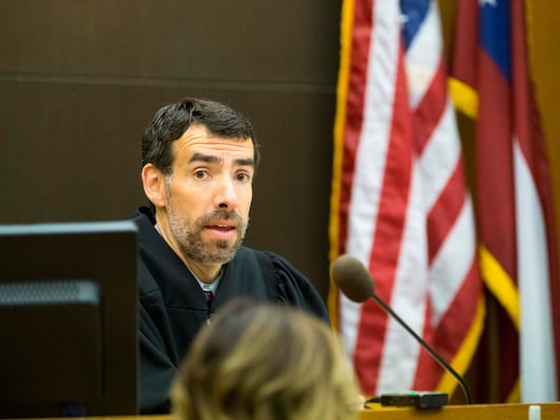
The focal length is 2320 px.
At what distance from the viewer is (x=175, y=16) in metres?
9.05

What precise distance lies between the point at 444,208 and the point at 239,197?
103 inches

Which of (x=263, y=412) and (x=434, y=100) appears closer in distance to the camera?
(x=263, y=412)

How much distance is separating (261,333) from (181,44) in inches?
257

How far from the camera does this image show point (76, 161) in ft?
28.9

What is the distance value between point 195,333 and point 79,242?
6.91ft

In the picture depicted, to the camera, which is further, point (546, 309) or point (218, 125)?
point (546, 309)

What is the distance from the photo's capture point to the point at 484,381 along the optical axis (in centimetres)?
952

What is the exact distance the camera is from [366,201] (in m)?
8.94

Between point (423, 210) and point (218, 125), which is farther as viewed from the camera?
point (423, 210)

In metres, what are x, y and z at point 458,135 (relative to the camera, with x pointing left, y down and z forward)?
(-0.71, -0.29, 9.20)

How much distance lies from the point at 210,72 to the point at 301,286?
2.34m

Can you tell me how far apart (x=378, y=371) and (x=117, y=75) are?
1514 millimetres

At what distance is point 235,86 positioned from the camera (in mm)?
9203

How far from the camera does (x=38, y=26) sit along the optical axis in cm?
871

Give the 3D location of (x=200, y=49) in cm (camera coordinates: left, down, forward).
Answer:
(31, -63, 912)

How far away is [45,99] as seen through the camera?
28.7ft

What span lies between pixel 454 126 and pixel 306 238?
2.55 feet

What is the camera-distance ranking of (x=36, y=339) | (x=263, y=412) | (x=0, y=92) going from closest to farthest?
1. (x=263, y=412)
2. (x=36, y=339)
3. (x=0, y=92)

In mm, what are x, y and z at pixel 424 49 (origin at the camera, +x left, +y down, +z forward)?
(-568, -628, 9080)

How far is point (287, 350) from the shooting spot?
8.45 ft

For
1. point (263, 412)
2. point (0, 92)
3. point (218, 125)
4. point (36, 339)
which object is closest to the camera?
point (263, 412)

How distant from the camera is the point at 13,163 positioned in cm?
866
